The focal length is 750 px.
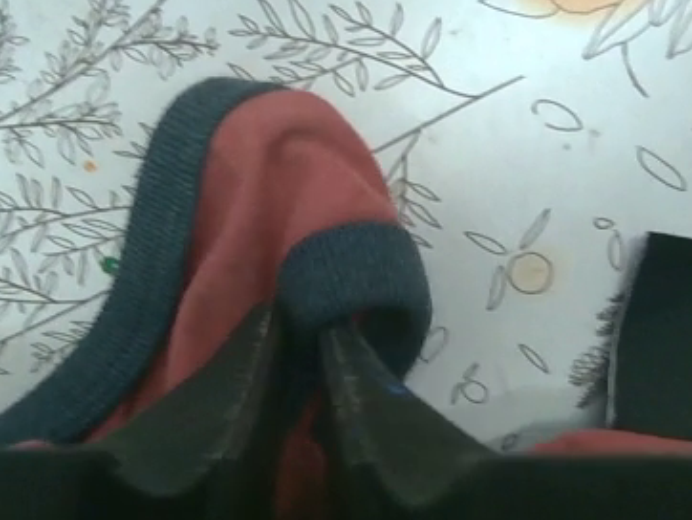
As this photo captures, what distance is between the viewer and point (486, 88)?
0.159 meters

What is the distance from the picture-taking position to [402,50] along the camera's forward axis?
0.517ft

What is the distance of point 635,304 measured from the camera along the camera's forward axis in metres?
0.159

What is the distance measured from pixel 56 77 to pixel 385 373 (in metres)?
0.101

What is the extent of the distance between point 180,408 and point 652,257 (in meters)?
0.109

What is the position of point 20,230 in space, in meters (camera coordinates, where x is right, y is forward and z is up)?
(-0.072, 0.161, 0.007)

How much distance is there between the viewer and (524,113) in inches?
6.26

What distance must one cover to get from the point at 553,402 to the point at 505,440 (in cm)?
1.3

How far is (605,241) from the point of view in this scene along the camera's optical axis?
0.162 meters

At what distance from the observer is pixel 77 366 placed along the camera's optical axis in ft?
0.515

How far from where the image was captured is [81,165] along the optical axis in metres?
0.160

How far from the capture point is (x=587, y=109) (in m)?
0.159

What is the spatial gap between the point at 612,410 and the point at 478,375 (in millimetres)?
28

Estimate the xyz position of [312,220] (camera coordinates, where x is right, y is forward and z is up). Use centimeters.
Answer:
(-0.6, 14.1, 0.7)

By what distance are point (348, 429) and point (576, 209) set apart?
9.3cm

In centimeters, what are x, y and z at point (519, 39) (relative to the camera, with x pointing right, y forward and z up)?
(3.6, 15.8, 4.6)

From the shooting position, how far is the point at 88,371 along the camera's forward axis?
0.514 ft
